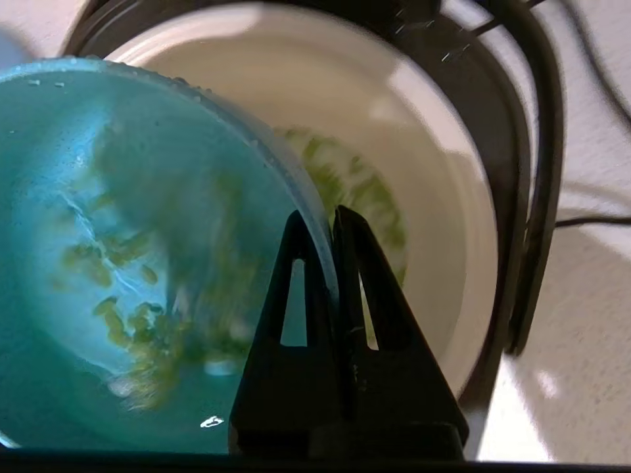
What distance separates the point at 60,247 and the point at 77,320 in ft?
0.083

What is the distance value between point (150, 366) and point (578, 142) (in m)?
0.390

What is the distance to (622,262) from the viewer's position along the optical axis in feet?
1.202

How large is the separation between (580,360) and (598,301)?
0.052 meters

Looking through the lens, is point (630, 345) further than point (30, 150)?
Yes

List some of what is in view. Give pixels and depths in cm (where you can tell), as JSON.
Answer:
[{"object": "pot", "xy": [442, 217]}, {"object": "bowl", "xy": [28, 229], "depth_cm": 12.9}]

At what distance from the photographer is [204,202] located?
14.0cm

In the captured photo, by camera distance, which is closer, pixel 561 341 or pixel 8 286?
pixel 8 286

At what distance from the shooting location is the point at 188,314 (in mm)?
150

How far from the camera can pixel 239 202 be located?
0.461ft

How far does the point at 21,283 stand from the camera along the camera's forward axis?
130mm

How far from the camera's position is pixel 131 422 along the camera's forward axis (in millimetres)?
133

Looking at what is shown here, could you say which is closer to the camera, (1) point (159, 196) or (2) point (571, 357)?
(1) point (159, 196)

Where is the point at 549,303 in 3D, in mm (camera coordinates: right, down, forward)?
(196, 57, 367)

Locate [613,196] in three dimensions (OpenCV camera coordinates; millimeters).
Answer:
(251, -34, 372)

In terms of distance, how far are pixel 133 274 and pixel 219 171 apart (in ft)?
0.159

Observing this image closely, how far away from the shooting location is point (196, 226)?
5.65 inches

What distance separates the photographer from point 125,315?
0.144 m
